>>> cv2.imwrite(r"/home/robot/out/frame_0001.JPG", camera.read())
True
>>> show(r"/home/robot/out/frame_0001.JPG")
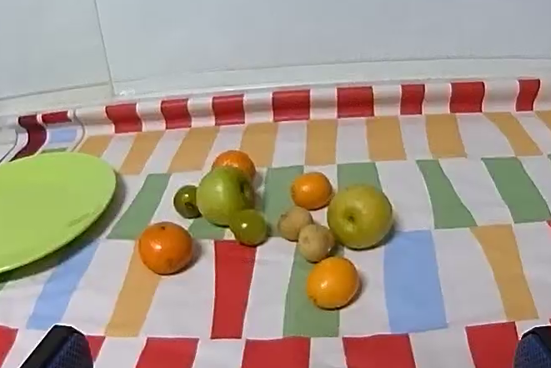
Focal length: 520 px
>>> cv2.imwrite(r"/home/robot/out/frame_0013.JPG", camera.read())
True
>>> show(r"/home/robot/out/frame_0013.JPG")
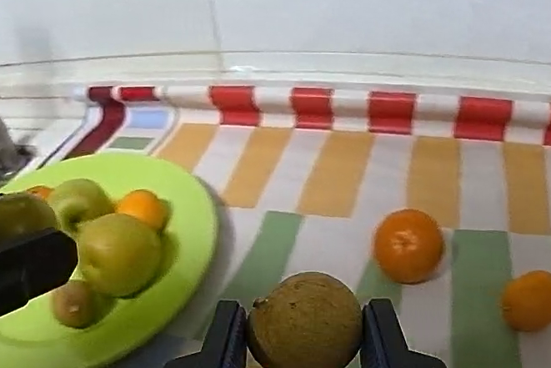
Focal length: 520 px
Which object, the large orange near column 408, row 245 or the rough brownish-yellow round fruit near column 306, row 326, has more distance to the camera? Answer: large orange
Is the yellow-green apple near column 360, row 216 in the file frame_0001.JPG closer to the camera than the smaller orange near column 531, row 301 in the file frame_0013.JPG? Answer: No
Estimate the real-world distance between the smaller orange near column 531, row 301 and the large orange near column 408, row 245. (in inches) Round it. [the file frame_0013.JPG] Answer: 3
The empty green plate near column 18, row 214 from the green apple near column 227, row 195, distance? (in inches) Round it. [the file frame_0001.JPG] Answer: 9
